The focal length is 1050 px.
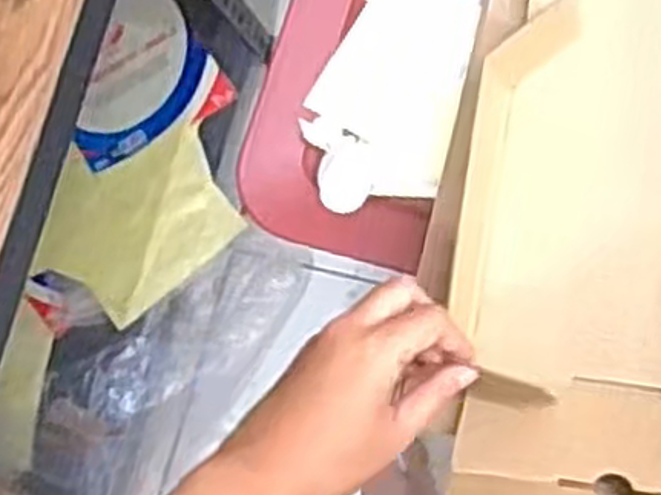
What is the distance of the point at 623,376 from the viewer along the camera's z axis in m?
0.530

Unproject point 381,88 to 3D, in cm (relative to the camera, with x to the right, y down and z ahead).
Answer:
(3.0, -9.2, 60.3)

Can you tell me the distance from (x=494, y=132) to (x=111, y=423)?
753 mm

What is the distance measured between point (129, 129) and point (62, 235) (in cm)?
13.3

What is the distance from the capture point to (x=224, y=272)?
1213 mm

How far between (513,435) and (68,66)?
484 millimetres

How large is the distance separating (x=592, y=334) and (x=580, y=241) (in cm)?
5.1

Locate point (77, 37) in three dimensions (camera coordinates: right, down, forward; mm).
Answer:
(-188, -163, 842)

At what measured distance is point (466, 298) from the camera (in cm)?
54.7

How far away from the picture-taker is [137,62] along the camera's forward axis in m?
1.198

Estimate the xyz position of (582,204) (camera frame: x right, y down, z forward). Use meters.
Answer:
(0.137, -0.023, 0.555)

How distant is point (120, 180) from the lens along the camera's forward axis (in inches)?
47.03

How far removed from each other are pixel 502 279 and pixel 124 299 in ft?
2.293

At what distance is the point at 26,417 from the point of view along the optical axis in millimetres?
1207

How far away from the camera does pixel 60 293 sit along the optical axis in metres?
1.203

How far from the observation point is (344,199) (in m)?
0.592

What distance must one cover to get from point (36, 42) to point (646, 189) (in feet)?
1.613

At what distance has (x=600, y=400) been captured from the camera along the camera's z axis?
522mm
